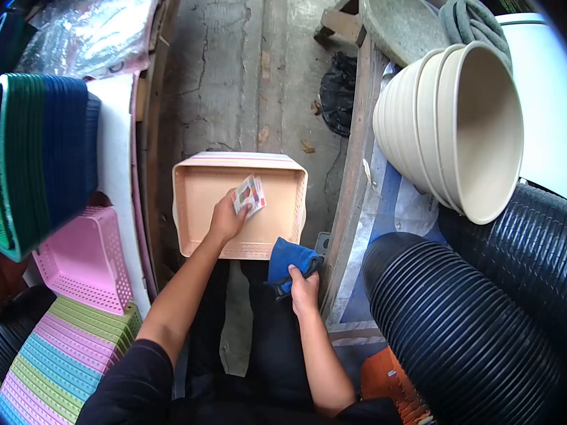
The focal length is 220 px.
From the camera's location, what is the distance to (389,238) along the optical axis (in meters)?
0.431

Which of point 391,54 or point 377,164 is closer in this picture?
point 391,54

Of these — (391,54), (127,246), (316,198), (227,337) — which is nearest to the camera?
(391,54)

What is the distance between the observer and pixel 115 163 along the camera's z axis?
34.2 cm

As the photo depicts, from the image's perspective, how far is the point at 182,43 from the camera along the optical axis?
0.594m

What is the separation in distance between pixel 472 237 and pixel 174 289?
0.573 m

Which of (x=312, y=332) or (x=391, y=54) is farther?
(x=312, y=332)

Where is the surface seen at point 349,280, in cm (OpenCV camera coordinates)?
(16.3, 16.4, 49.8)

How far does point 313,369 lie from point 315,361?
0.065ft

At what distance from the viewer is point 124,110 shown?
0.308 metres

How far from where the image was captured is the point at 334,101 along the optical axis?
75.4 centimetres

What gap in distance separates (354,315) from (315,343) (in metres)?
0.214

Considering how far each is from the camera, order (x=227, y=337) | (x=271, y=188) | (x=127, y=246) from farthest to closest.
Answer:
(x=227, y=337) → (x=271, y=188) → (x=127, y=246)

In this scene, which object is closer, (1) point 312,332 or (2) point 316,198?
(1) point 312,332

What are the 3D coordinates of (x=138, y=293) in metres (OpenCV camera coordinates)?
(-0.375, 0.211, 0.450)

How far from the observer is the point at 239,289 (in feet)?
3.522

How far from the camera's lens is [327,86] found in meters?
0.725

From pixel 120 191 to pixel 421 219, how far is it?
697 mm

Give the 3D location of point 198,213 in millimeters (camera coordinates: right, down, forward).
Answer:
(-256, 3, 623)

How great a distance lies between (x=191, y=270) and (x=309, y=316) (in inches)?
9.88

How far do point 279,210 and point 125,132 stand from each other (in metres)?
0.467

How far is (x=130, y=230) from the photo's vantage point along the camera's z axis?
39.5cm

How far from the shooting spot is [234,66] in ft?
2.267
